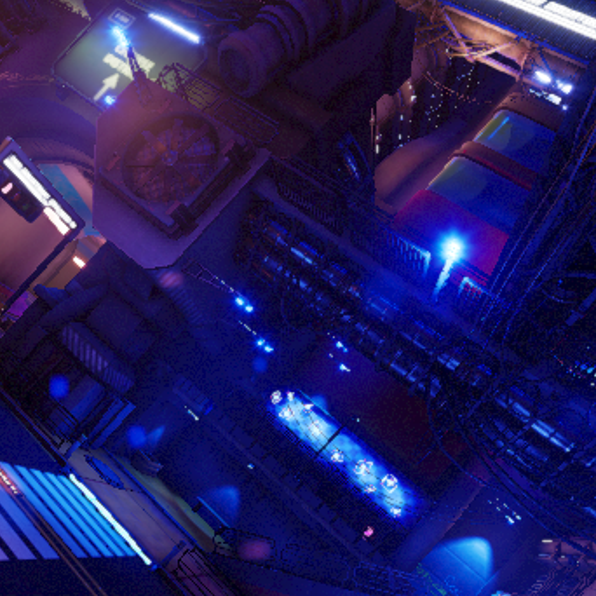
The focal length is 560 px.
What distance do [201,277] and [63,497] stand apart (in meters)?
9.18

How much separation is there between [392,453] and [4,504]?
28322mm

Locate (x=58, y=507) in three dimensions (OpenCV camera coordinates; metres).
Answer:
(-6.98, 6.10, 14.66)

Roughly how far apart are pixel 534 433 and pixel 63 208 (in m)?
18.8

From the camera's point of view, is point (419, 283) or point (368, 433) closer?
point (419, 283)

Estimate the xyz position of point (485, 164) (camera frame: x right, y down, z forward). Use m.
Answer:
(12.78, -8.88, 44.66)

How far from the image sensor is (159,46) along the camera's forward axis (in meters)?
30.8

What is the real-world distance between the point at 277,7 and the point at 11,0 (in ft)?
51.3

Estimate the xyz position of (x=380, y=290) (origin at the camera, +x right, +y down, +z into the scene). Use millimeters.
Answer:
(2787, -99, 20949)

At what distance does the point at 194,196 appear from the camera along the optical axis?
20100 millimetres

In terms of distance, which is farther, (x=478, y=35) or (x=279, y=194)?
(x=478, y=35)

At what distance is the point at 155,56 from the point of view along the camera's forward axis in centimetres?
3056

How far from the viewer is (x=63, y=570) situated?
11.5 m

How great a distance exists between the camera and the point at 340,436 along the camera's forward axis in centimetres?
3669

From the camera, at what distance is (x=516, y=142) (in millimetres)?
45629

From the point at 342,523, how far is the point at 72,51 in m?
29.4

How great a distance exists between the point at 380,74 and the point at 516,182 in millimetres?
14564

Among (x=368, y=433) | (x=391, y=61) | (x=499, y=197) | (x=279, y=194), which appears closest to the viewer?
(x=279, y=194)

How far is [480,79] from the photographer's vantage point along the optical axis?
6800cm

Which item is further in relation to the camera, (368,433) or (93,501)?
(368,433)

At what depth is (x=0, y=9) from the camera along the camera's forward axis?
32.4 m

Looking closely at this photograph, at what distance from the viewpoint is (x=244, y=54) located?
1031 inches

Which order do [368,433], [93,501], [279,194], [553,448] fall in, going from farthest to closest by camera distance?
1. [368,433]
2. [279,194]
3. [553,448]
4. [93,501]
